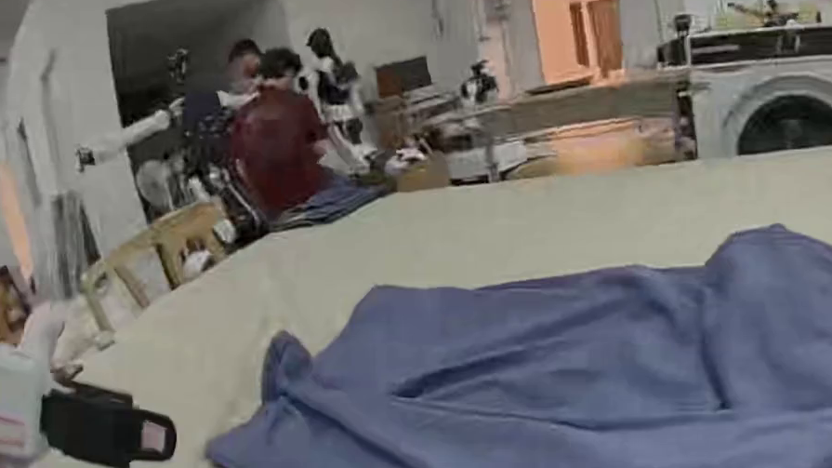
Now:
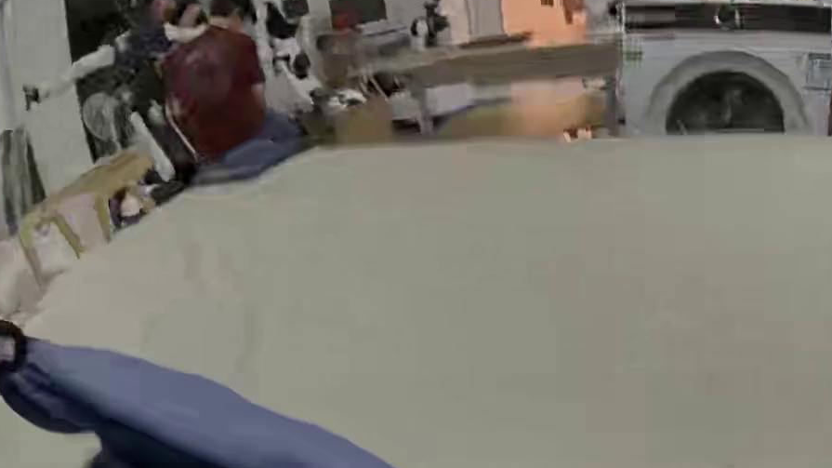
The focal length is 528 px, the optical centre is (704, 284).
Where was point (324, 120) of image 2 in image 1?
[387, 177]
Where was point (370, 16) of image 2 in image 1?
[415, 83]
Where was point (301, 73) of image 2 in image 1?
[355, 138]
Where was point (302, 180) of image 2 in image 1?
[385, 217]
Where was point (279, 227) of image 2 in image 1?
[373, 254]
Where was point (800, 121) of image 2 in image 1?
out of view
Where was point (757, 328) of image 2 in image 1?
out of view
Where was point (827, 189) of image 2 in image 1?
out of view
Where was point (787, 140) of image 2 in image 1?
out of view
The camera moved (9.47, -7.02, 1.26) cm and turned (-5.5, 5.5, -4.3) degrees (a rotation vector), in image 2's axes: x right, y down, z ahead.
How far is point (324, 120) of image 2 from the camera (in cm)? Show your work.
Same point in image 1: (387, 177)
Lens distortion: too large to triangulate
Depth: about 232.0 cm
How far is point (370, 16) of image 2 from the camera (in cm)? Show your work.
Same point in image 1: (415, 83)
Lens distortion: too large to triangulate
Depth: about 445.7 cm
